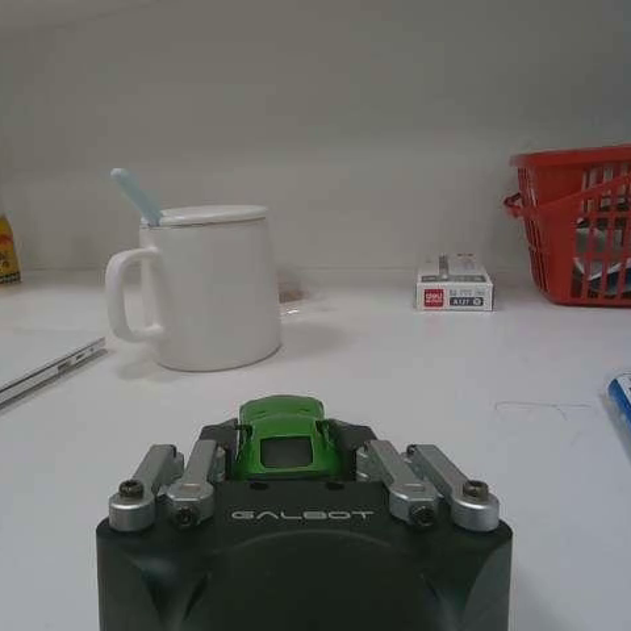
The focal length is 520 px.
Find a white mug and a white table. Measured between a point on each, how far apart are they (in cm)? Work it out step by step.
White mug: at (201, 287), depth ≈ 30.4 cm
White table: at (463, 421), depth ≈ 23.6 cm
Difference across the image ≈ 14.4 cm
Depth difference = 30.4 − 23.6 = 6.8 cm
Distance = √(difference across the image² + depth difference²) = √(14.4² + 6.8²) = 15.9 cm
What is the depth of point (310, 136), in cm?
58.7
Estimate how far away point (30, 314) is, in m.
0.51
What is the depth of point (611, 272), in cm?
37.0
